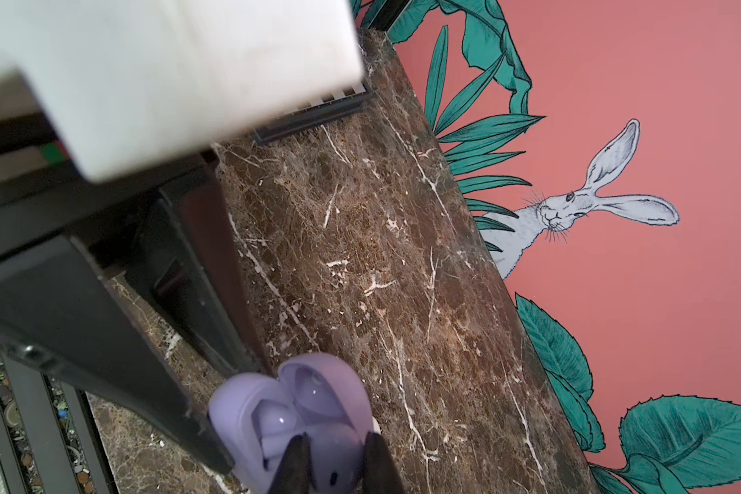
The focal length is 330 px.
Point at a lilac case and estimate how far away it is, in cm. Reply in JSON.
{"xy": [314, 402], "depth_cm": 10.2}
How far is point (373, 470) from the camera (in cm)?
7.6
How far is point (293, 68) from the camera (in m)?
0.039
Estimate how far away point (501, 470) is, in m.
0.545
